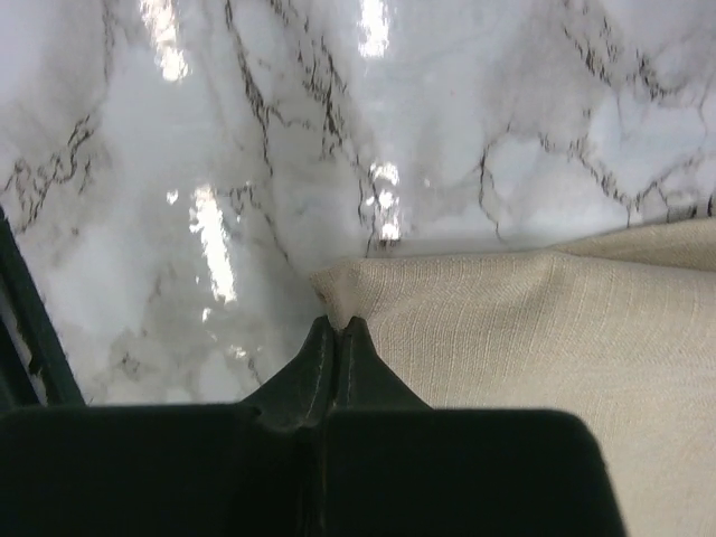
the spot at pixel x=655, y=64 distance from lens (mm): 138
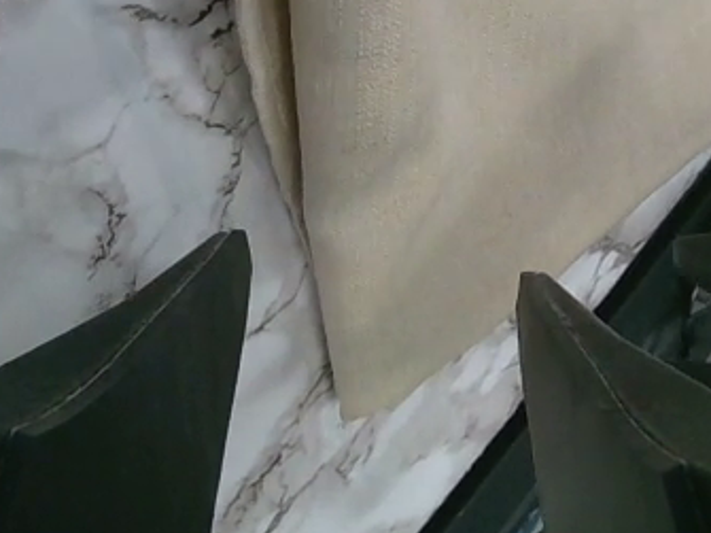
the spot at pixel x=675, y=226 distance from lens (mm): 432
